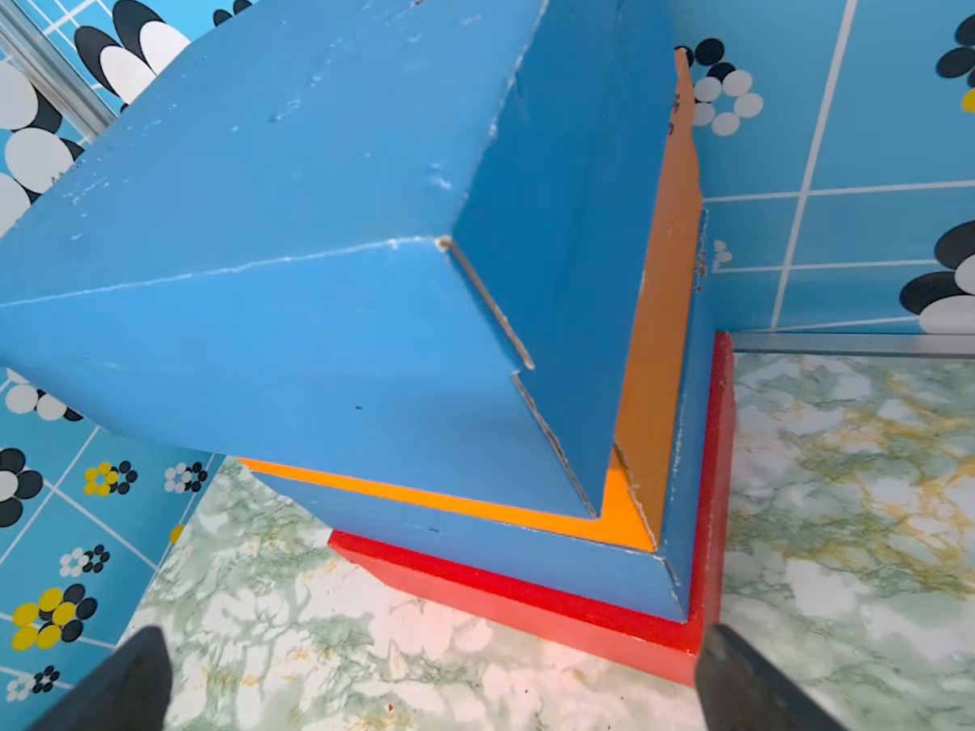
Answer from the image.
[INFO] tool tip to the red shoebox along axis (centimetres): 18
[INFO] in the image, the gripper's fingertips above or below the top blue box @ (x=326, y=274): below
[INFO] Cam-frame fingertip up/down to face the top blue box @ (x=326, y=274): up
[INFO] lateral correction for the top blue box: left
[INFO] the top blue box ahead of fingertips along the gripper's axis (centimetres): 5
